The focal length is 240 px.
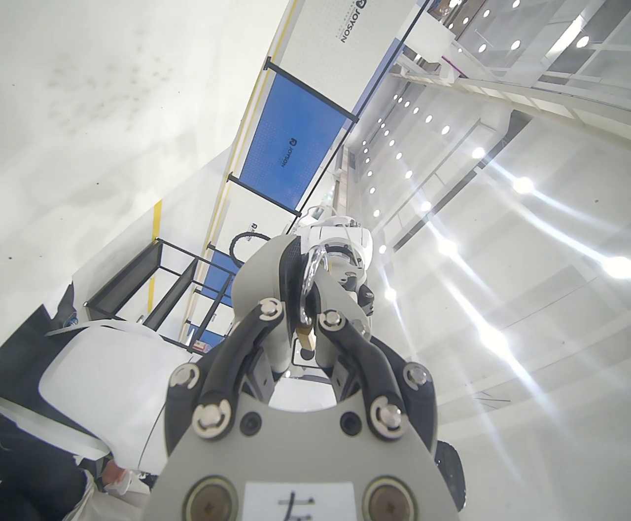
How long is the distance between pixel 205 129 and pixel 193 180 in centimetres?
236.4

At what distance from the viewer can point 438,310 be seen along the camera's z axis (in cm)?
746.2

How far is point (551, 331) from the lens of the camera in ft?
16.461

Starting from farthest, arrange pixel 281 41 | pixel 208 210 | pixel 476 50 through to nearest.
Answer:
pixel 476 50, pixel 208 210, pixel 281 41

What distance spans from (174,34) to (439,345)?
28.252ft

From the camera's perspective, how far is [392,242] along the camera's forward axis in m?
9.374

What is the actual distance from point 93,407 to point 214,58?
22.17 inches

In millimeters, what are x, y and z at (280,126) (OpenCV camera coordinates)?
(-356, -1808, 3110)

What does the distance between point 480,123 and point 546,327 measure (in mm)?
6547

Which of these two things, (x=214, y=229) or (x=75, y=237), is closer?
(x=75, y=237)

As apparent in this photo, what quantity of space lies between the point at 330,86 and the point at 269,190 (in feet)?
5.487

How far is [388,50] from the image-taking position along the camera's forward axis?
240.1cm

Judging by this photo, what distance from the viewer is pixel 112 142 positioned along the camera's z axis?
0.220 metres

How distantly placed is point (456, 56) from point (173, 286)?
1064.1 centimetres

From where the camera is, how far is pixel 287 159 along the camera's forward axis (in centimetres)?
340.5

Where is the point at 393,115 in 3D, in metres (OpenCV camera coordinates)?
(3.879, -6.597, 10.375)

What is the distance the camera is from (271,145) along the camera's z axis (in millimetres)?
3304

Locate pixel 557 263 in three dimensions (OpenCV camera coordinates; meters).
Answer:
(5.853, 0.040, 5.136)

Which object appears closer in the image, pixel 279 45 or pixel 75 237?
pixel 75 237

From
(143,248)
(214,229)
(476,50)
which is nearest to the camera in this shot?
(143,248)

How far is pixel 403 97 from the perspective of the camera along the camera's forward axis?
1004.6 cm

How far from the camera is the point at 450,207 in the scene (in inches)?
309.18

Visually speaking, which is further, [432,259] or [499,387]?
[432,259]
